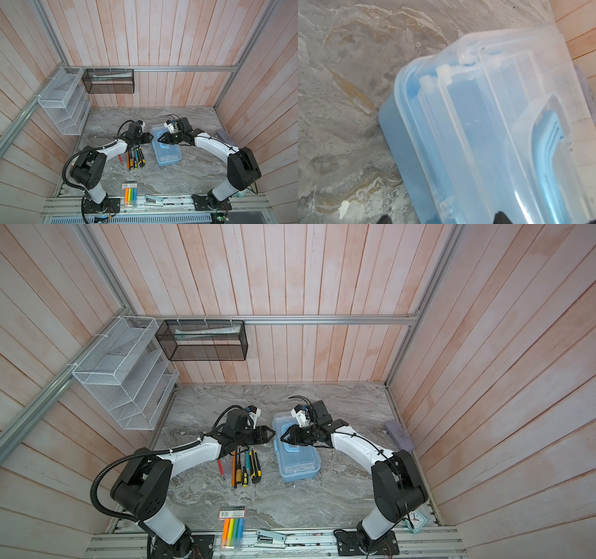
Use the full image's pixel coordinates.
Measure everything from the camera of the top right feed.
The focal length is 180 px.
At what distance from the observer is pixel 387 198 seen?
168 mm

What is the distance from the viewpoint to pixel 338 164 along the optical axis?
15.2cm

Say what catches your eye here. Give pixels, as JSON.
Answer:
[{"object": "clear lid", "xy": [484, 125]}]

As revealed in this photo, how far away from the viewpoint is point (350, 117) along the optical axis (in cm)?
16.6

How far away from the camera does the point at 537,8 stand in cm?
49.7

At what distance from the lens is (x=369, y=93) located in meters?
0.181

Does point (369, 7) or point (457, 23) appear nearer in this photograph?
point (369, 7)

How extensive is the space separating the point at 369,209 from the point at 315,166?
0.184 feet

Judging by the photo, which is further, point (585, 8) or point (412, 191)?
point (585, 8)

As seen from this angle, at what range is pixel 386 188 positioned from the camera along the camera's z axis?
170 millimetres

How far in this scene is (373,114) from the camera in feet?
0.586

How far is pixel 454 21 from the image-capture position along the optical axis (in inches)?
11.12

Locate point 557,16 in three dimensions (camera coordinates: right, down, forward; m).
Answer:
(0.356, -0.288, 0.614)

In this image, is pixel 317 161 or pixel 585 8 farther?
pixel 585 8

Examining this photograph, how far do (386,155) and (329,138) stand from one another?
5.1 centimetres

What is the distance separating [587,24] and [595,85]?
0.559ft

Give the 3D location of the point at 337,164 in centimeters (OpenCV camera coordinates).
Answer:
(-9.3, 4.2, 15.1)

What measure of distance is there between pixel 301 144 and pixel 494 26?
33.7 cm
